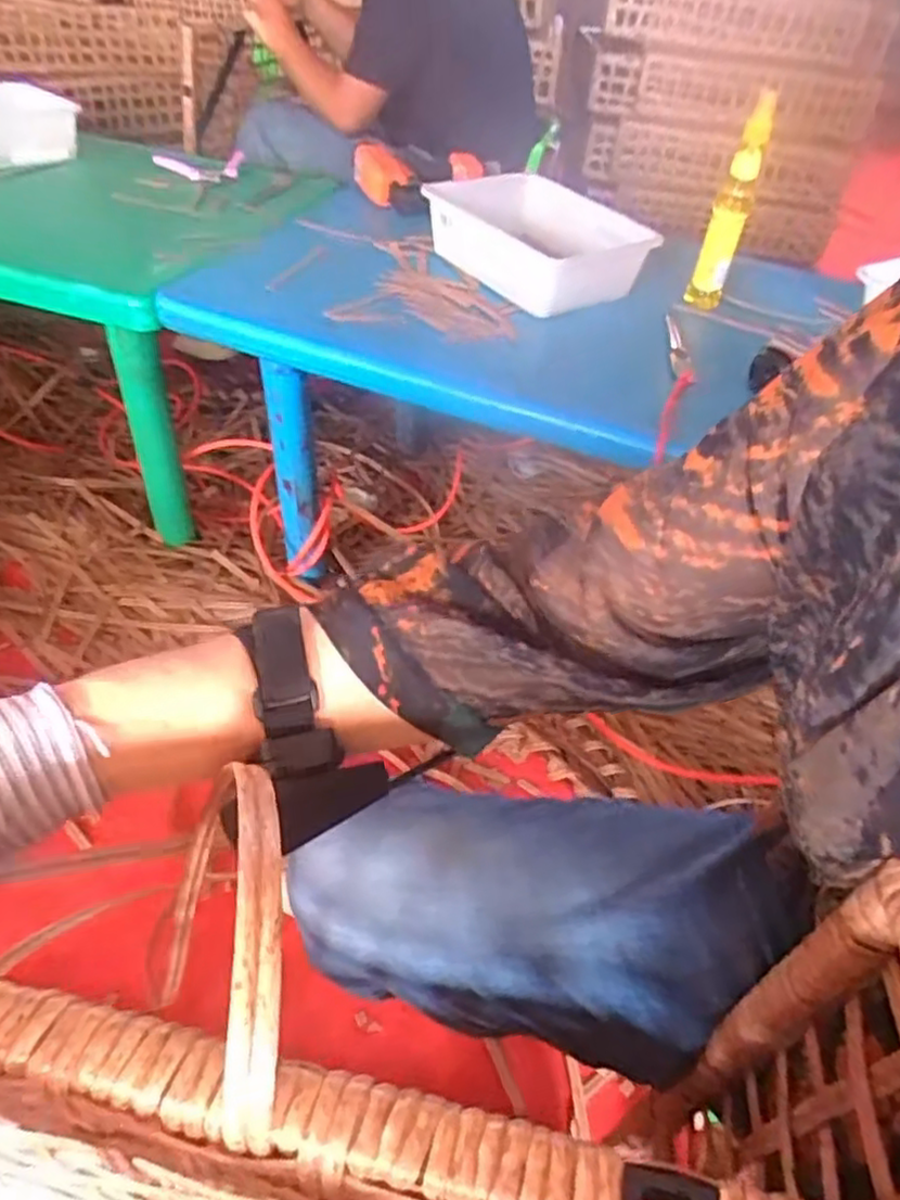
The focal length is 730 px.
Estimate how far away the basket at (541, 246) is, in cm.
91.7
